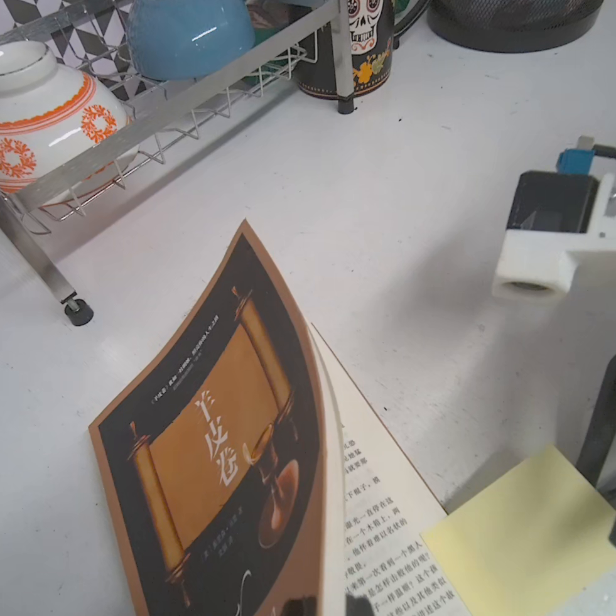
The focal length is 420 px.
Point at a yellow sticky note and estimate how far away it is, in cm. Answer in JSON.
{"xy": [521, 545], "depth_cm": 19.6}
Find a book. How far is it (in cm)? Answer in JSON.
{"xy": [274, 507], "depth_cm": 15.6}
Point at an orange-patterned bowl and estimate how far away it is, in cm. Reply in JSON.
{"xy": [44, 112], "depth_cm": 26.7}
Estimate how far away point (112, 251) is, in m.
0.342
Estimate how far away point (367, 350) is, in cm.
26.4
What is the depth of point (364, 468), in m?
0.225
